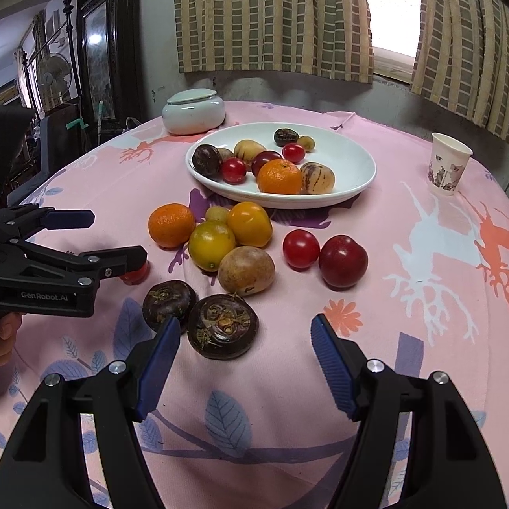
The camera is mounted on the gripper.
If the red tomato at (301, 247) marks the destination, how far should the white plate at (353, 167) travel left/right, up/down and forward/back as the camera sees it? Report lengths in inches. Use signs: + is right and down and forward.
(-4.2, +4.7, -4.4)
From this view, does the red tomato at (301, 247) appear narrower than 2 inches?
Yes.
